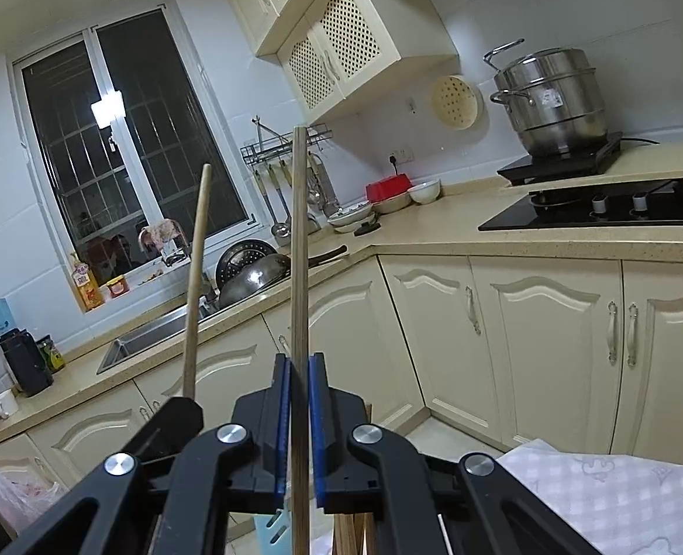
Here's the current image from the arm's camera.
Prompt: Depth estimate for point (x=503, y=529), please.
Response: around 0.05 m

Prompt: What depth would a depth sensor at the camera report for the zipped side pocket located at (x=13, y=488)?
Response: not in view

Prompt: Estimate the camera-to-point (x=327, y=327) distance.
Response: around 1.15 m

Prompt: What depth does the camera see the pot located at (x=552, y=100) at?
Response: around 0.66 m

